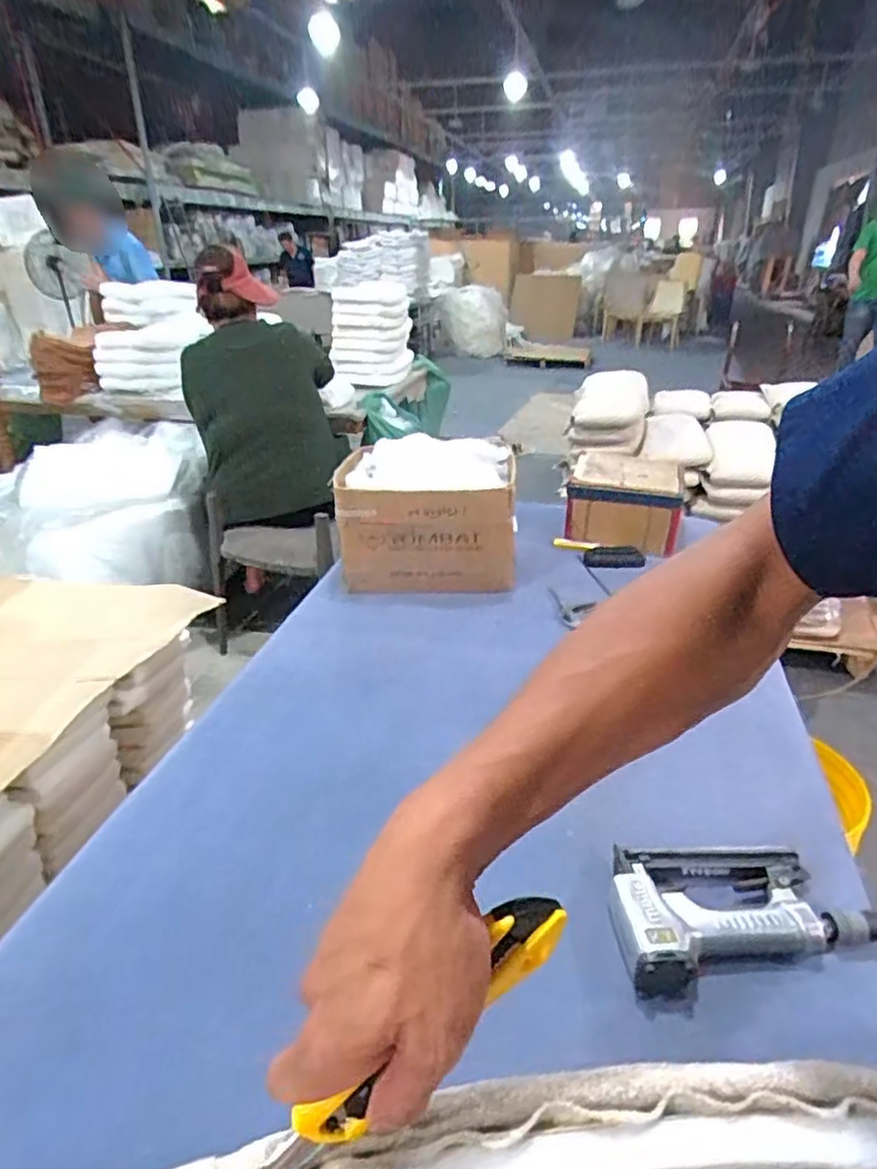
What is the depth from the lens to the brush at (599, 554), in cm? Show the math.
Opposite edges: (554, 547), (646, 559)
Actual size across the line of sight ≈ 17.2 cm
Size in the image = √((646 − 554)² + (559 − 547)²) = 93 px
Focal length ≈ 650 px
Depth = focal length × actual size / size in the image = 650 × 17.2 / 93 = 120.2 cm
